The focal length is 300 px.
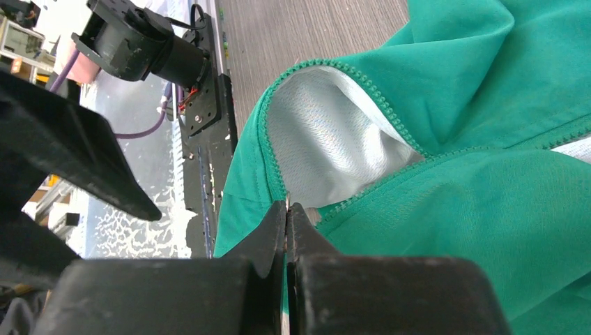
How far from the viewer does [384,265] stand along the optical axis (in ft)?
0.111

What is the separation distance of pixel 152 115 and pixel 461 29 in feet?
1.635

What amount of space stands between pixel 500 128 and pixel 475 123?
0.013 meters

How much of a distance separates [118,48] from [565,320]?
1.451 ft

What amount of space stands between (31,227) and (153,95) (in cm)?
43.0

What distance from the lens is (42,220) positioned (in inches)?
32.05

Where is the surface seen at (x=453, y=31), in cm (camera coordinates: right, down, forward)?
(9.7, -8.4, 18.0)

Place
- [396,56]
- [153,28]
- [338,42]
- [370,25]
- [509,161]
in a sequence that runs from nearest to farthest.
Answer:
[509,161] < [396,56] < [370,25] < [338,42] < [153,28]

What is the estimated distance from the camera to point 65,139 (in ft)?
0.452

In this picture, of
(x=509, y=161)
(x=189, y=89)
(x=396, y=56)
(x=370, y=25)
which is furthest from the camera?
(x=189, y=89)

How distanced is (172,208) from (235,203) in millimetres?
299

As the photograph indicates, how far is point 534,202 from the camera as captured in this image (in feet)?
0.413

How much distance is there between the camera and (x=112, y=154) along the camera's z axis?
0.175 meters

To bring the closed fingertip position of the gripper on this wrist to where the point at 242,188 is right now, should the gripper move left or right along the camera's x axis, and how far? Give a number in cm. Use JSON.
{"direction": "left", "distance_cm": 2.4}

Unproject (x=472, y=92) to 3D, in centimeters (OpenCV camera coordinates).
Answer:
(10.2, -4.5, 16.9)

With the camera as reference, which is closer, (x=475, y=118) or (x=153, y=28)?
(x=475, y=118)

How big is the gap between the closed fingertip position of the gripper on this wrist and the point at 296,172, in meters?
0.037

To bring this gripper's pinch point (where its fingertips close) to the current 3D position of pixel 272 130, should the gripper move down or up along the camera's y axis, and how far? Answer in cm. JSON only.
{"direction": "up", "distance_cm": 4.0}

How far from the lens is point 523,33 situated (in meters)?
0.166

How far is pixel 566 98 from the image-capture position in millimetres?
153

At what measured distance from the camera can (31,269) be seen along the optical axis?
0.468 feet

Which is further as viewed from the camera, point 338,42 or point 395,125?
point 338,42

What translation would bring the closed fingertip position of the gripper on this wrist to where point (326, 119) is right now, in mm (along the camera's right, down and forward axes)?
(23, -48, 24)

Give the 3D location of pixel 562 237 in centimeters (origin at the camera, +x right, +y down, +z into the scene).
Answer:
(10.8, 2.7, 12.0)

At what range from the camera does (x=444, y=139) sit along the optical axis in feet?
0.583

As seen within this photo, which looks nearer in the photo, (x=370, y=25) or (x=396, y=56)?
(x=396, y=56)

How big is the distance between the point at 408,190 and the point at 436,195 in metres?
0.012
